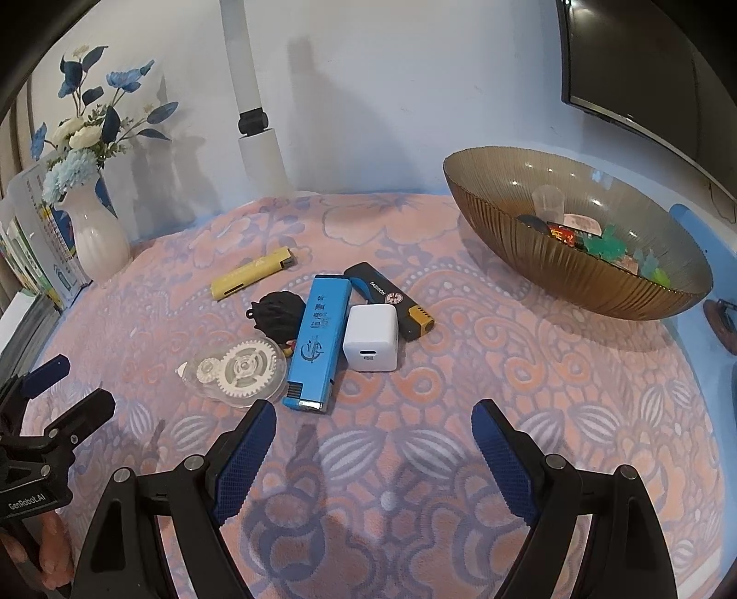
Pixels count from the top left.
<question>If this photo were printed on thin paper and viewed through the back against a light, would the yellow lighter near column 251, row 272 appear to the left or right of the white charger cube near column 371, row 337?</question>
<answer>right</answer>
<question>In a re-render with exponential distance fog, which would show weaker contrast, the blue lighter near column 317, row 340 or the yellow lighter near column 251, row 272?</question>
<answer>the yellow lighter</answer>
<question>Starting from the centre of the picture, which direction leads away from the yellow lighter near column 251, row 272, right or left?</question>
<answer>right</answer>
